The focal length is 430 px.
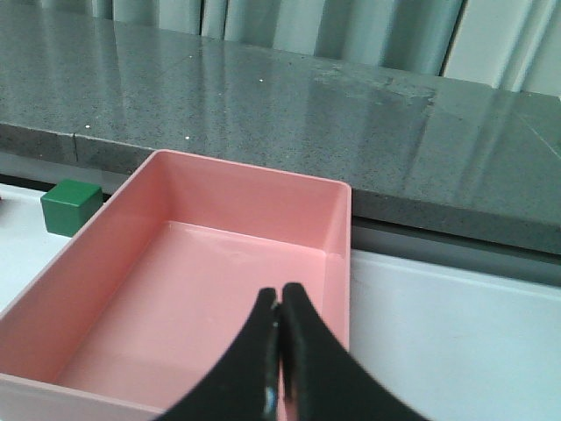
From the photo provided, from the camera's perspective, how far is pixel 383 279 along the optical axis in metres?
0.534

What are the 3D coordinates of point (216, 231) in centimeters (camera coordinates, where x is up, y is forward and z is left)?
(-4.0, 56.0, 7.9)

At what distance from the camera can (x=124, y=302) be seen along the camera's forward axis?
441 millimetres

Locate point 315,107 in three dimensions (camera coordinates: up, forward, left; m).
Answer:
(0.161, 0.750, -0.065)

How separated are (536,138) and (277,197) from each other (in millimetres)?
528

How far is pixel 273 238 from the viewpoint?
0.558m

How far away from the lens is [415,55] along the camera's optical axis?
3.516ft

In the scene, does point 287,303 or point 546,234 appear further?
point 546,234

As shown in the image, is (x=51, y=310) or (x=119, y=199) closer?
(x=51, y=310)

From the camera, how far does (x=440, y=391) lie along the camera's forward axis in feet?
1.341

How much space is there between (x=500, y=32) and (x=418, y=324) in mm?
811

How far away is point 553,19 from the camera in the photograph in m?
0.958

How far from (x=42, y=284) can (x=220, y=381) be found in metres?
0.312

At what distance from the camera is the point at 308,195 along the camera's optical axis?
0.518m

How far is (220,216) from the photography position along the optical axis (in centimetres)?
55.2

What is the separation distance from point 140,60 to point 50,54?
15.5cm

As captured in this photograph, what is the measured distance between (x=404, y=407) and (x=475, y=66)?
44.68 inches

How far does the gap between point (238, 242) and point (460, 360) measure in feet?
0.917

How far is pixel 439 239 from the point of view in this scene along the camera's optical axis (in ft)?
1.821

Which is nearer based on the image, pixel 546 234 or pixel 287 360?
pixel 287 360

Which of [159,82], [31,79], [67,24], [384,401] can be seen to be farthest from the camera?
[67,24]

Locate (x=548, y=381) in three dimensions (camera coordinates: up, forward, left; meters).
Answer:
(-0.181, 0.435, -0.271)

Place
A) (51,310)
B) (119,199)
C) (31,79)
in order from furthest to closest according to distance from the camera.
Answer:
1. (31,79)
2. (119,199)
3. (51,310)
